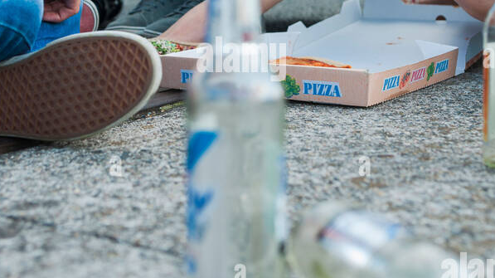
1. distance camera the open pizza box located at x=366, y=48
60.5 inches
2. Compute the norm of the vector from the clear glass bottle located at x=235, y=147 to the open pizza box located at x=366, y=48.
28.4 inches
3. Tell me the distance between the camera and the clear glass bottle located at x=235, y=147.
33.0 inches
